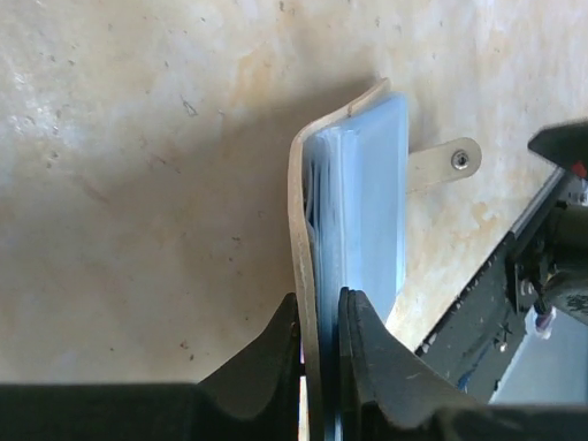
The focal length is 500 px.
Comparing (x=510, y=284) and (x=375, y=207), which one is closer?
(x=375, y=207)

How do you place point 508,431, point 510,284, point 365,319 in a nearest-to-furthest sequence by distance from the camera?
point 508,431 → point 365,319 → point 510,284

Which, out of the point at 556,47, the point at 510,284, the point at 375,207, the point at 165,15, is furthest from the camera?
the point at 556,47

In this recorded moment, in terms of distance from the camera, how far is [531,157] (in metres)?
0.40

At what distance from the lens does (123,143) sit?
5.52 inches

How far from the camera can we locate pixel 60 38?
0.410 feet

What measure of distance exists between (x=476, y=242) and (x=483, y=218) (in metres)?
0.02

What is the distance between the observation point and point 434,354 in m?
0.31

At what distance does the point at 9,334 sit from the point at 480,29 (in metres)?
0.29

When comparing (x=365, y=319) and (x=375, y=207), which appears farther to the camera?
(x=375, y=207)

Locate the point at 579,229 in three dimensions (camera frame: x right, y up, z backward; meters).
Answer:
(0.246, -0.008, -0.411)

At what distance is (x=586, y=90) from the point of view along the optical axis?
20.17 inches

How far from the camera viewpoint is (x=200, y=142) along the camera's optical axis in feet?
0.52

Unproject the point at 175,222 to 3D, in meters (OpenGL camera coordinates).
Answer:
(-0.036, -0.001, -0.155)

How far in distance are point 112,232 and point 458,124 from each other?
22.0cm

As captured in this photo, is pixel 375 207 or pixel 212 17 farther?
pixel 375 207

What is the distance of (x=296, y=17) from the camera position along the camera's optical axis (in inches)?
7.19

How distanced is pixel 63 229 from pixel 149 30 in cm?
5.9

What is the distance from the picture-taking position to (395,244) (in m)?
0.23

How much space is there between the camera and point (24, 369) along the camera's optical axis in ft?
0.42

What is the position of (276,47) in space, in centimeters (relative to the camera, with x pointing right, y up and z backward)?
(-0.6, 6.1, -17.7)

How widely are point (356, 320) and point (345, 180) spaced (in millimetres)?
55

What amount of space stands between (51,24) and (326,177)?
8.2 centimetres
